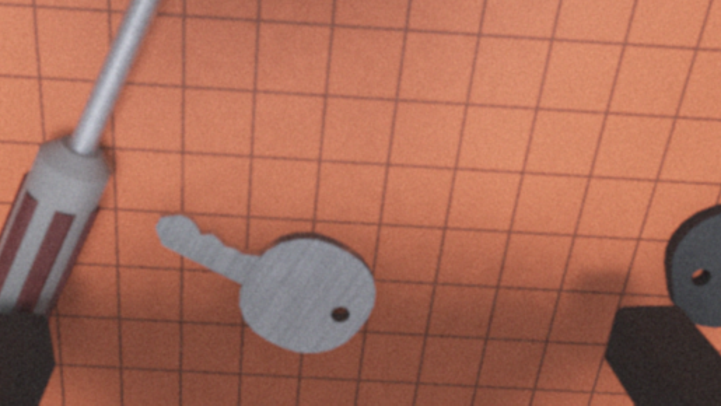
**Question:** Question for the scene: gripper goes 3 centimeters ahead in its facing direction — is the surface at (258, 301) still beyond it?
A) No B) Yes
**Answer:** A

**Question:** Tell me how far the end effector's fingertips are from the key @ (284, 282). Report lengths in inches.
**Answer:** 0.6 inches

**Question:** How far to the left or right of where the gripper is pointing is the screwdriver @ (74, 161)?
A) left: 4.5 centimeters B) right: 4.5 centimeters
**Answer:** A

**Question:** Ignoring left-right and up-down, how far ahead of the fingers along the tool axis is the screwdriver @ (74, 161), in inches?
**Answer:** 0.2 inches

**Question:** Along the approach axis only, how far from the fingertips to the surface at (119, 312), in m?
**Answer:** 0.017 meters

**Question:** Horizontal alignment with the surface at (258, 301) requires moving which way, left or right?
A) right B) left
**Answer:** B

